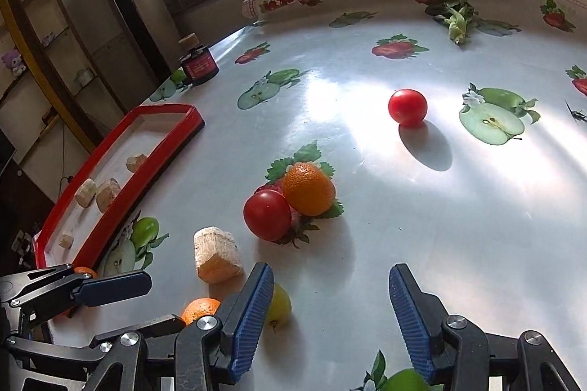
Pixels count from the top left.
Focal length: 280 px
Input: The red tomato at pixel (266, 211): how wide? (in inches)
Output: About 1.3 inches
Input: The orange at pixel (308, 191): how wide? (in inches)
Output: About 1.4 inches
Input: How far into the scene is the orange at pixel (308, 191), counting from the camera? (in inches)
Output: About 6.6 inches
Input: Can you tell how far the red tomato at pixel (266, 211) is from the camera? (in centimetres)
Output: About 17.0 centimetres
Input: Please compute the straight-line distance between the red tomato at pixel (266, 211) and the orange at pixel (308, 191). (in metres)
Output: About 0.029 metres
